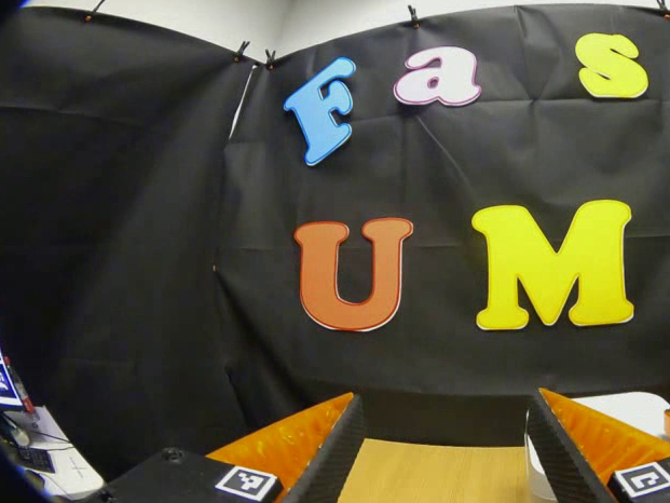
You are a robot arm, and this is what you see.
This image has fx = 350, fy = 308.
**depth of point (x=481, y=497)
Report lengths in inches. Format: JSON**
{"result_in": 15.9}

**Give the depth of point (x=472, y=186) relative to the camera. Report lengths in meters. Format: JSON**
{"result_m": 0.663}

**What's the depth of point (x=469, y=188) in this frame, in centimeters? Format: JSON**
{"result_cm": 66.4}

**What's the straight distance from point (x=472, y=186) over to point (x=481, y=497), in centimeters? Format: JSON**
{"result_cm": 68.7}

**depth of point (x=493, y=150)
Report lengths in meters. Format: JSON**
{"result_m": 0.649}

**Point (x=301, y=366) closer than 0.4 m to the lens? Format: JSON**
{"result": false}

